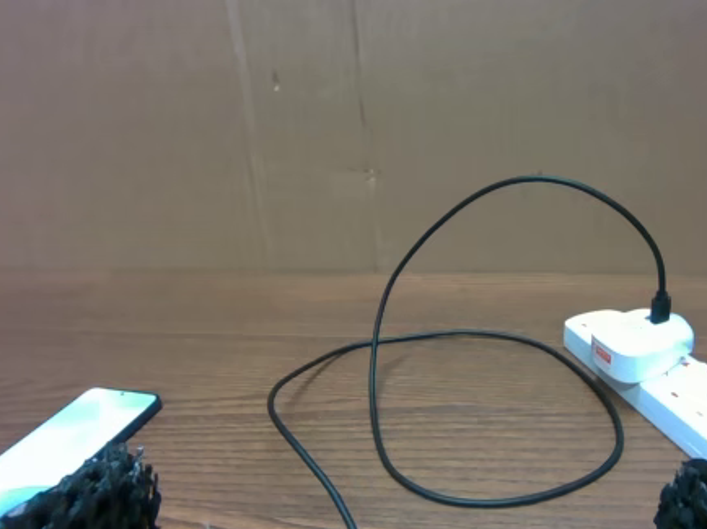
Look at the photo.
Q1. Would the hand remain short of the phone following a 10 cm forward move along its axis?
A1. Yes.

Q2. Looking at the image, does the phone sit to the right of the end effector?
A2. No.

